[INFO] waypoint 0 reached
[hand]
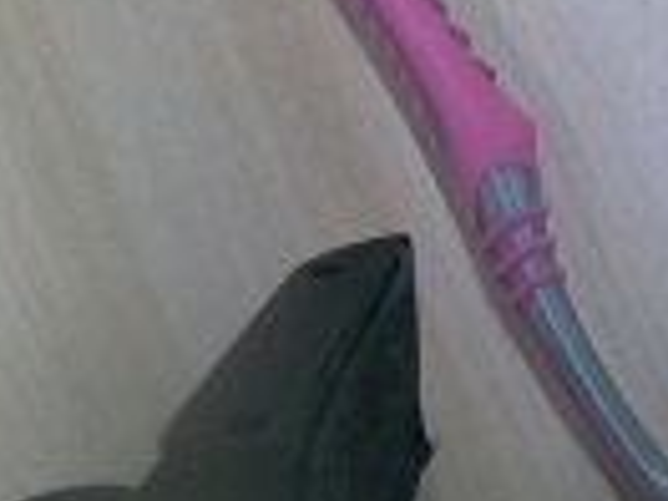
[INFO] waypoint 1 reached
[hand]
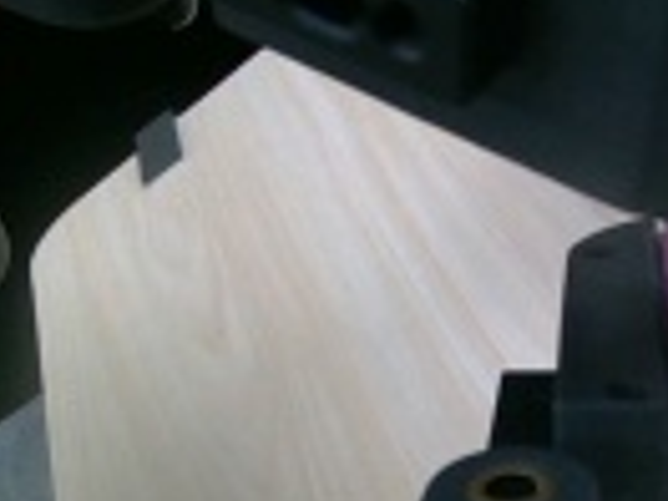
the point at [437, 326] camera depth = 33 cm
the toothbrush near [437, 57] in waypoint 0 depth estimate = 13 cm
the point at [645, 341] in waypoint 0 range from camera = 13 cm
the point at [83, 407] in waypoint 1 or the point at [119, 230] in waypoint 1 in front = the point at [83, 407] in waypoint 1
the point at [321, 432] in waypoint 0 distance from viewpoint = 8 cm
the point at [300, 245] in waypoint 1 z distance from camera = 40 cm
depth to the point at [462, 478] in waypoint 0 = 13 cm
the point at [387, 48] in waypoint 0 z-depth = 14 cm
